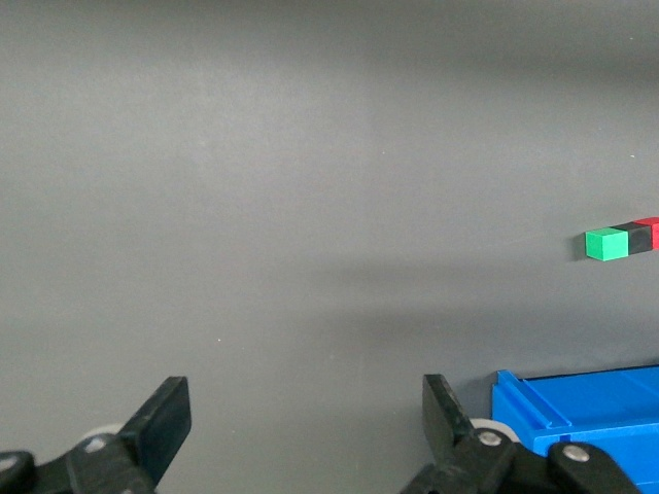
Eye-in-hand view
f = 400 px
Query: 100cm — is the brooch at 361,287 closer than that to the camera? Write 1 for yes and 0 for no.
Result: Not found.
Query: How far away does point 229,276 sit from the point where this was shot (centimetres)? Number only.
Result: 54.2
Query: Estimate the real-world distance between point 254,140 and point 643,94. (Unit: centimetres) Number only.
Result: 52.0
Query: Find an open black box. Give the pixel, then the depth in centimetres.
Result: Can't see any open black box.
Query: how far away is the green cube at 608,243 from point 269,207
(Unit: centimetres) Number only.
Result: 45.3
